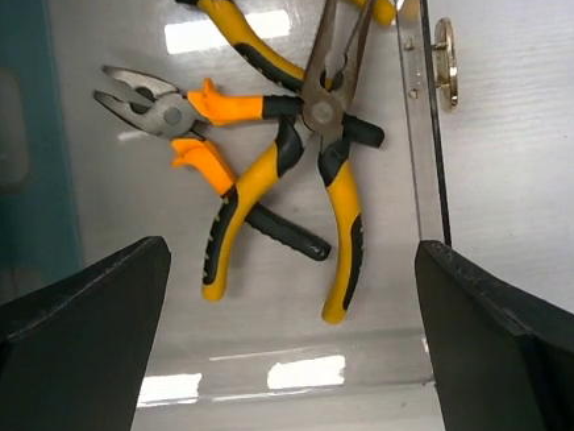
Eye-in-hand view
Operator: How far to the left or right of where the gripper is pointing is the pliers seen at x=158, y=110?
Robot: 7.2 centimeters left
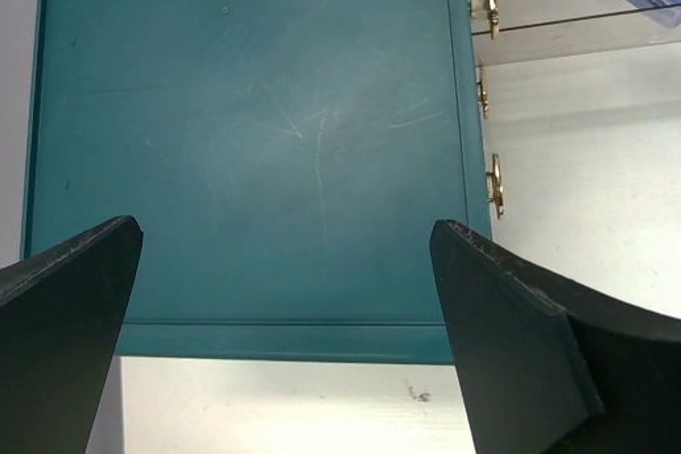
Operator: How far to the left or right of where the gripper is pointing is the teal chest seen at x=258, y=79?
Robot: 1.7 centimeters left
